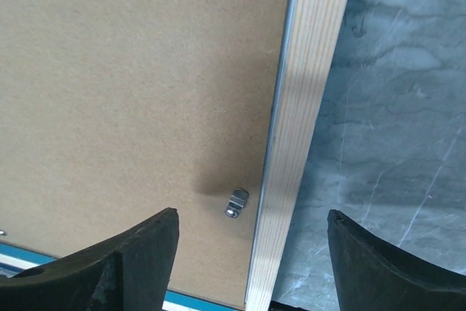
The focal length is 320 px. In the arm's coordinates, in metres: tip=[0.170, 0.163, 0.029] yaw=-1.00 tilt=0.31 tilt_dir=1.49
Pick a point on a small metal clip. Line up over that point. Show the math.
Small metal clip: pixel (239, 196)
Spot straight below the gripper: (258, 198)
Error right in the image ≈ -0.010 m
Error up in the image ≈ -0.001 m
Image right, in the arm's axes = (cos(yaw), sin(yaw)) = (cos(-1.00), sin(-1.00)) = (0.540, -0.841)
Image up, in the arm's axes = (-sin(yaw), cos(yaw)) = (0.841, 0.540)
Move = error right * image right + error up * image up = -0.010 * (0.540, -0.841) + (-0.001) * (0.841, 0.540) = (-0.006, 0.008) m
Target = tip + move = (0.170, 0.163) + (-0.006, 0.008) = (0.164, 0.171) m
Length of the move = sqrt((-0.006)^2 + 0.008^2) = 0.010 m
Lined up to begin with (within 0.02 m)? 0.010 < 0.02, so yes
